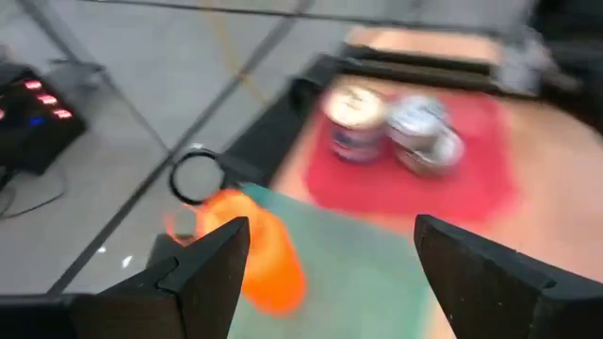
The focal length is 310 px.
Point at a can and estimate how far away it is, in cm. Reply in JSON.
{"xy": [354, 107], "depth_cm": 42.5}
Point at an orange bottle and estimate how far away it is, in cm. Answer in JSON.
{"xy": [273, 288], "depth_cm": 27.3}
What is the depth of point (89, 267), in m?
1.401
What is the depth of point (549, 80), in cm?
46.9
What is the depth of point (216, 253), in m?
0.076
